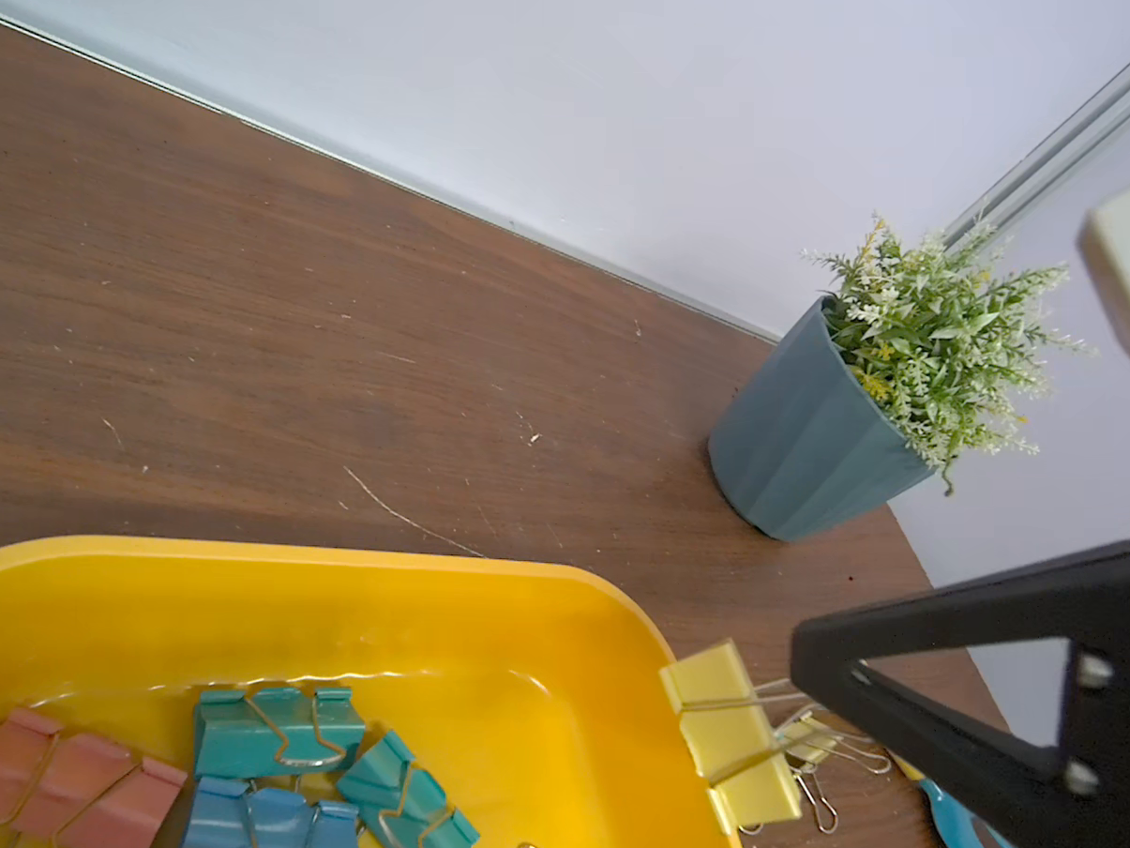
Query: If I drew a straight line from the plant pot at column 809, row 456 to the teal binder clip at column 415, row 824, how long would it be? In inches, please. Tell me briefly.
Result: Just about 12.5 inches.
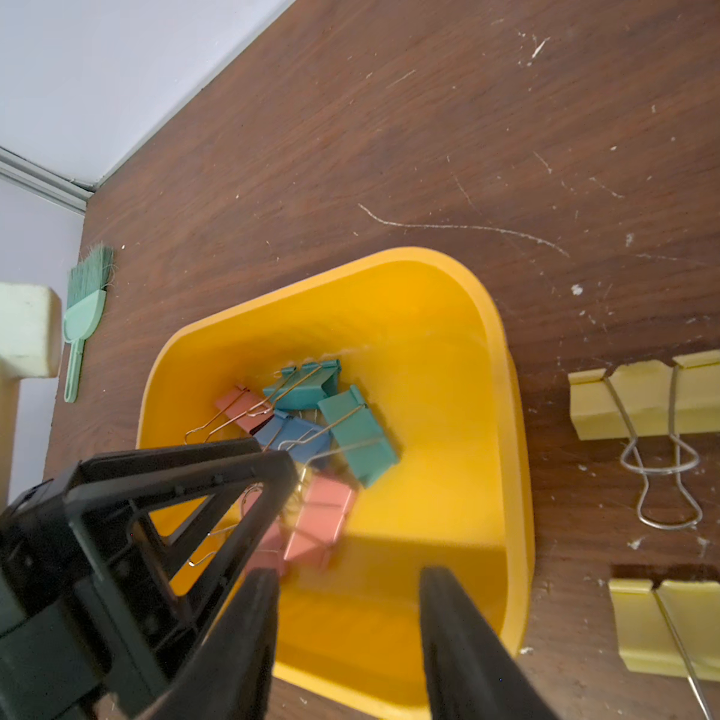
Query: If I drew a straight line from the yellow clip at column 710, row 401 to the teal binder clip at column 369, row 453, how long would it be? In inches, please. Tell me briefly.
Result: Just about 5.6 inches.
